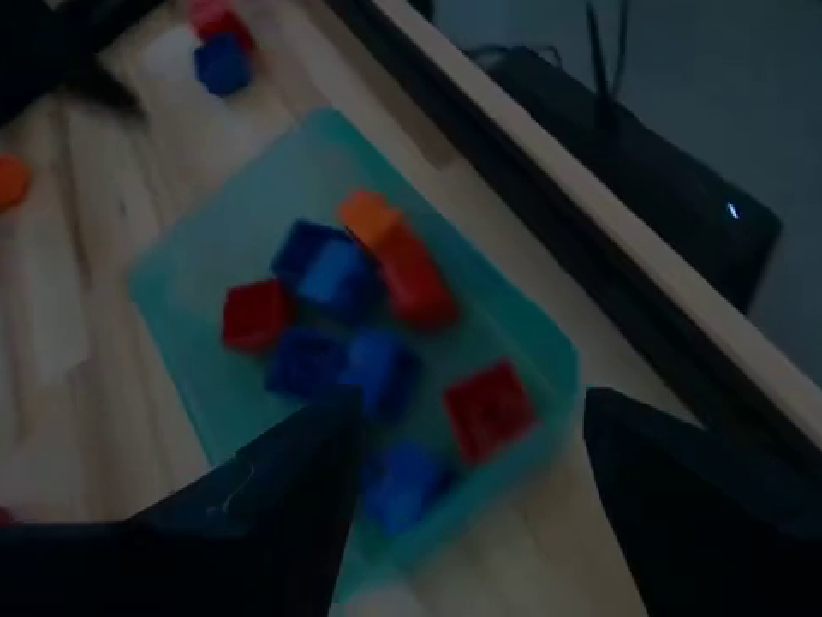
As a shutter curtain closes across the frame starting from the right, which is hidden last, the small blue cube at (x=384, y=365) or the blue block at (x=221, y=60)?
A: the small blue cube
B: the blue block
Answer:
B
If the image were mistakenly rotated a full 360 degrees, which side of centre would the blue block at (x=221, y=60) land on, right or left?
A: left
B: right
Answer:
A
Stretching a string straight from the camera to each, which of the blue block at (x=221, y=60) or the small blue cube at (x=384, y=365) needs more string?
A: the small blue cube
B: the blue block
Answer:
B
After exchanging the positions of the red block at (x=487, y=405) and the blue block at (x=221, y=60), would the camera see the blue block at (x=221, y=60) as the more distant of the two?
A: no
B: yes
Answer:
A
